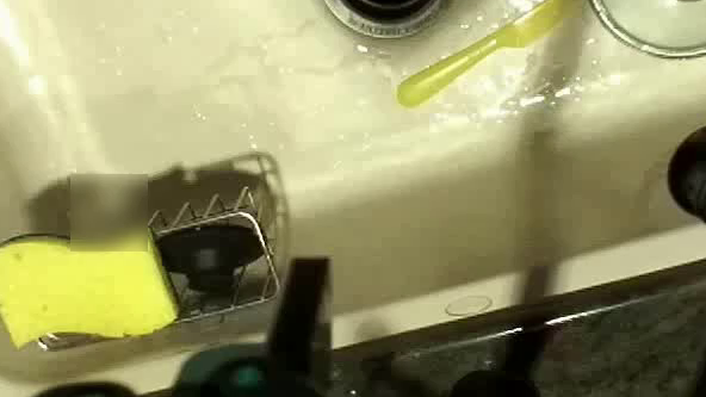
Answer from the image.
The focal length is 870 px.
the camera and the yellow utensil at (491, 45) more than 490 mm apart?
yes
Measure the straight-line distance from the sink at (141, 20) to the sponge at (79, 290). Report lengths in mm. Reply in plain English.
It's about 226 mm.
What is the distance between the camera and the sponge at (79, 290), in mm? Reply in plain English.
Around 600 mm.
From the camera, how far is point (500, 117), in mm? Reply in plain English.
That's 702 mm.
